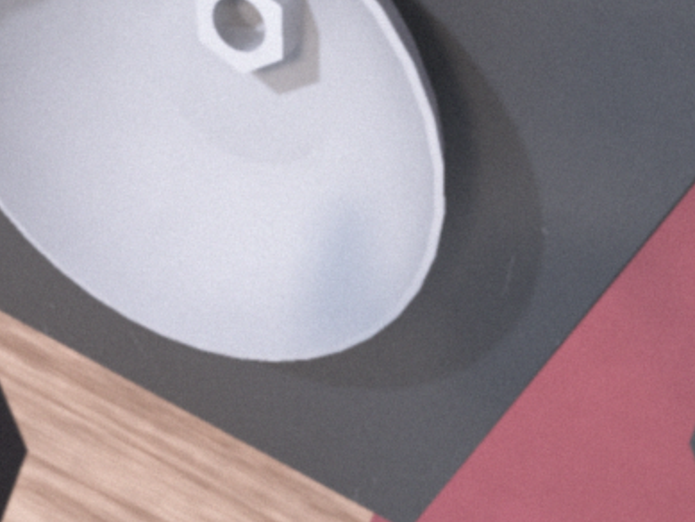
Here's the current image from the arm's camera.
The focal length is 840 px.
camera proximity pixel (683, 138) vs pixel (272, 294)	pixel (683, 138)
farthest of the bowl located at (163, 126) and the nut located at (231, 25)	the bowl
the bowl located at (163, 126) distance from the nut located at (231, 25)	0.07 m
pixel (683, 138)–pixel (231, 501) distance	0.59 m
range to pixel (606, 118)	0.29 m
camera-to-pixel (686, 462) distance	1.33 m
